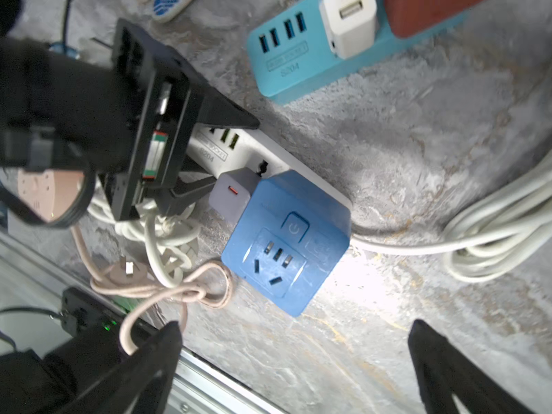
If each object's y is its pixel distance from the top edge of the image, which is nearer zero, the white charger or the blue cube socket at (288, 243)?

the white charger

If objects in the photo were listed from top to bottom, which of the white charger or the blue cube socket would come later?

the blue cube socket

